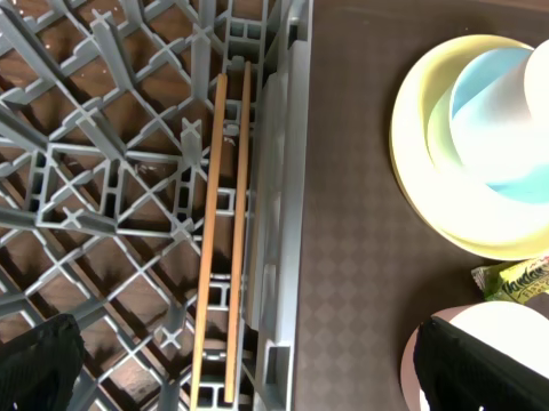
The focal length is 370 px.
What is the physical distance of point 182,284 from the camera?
0.864 feet

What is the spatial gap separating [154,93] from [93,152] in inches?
2.59

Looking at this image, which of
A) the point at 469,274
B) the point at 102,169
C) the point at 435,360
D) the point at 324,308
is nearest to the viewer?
the point at 435,360

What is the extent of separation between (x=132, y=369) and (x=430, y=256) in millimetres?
242

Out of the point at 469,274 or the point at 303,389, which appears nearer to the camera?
the point at 303,389

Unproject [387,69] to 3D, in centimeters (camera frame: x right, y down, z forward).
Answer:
(9.4, -11.5, 32.0)

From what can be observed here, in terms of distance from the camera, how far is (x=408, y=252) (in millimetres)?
303

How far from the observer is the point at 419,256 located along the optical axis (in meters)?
0.305

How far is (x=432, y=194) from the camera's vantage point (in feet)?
1.013

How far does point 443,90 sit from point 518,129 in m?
0.091

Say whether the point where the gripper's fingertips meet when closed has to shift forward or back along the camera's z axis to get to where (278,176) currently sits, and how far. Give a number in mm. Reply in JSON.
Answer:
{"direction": "forward", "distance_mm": 113}

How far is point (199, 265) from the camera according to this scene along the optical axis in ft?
0.873

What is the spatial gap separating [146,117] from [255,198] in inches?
4.08

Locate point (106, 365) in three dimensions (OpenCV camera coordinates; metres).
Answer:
(-0.116, 0.111, 0.247)

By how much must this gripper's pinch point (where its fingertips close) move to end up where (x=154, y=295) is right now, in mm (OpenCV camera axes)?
(-77, 30, 165)

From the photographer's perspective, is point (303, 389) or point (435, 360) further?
point (303, 389)

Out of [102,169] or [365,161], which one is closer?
[102,169]

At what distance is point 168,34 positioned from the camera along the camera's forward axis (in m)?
0.285

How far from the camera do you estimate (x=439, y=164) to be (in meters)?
0.306

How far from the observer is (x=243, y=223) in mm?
261

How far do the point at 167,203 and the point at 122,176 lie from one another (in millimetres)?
36

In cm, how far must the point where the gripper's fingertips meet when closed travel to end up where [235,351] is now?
17.1

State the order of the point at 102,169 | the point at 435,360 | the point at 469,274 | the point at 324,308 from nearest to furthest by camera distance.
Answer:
the point at 435,360
the point at 102,169
the point at 324,308
the point at 469,274

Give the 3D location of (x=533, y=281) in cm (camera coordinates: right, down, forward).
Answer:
(20.5, 6.1, 31.1)

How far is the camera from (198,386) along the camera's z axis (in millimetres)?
243

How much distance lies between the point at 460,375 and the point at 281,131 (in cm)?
15.6

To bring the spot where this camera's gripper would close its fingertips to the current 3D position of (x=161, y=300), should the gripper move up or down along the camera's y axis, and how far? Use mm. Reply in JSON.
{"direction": "down", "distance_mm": 34}
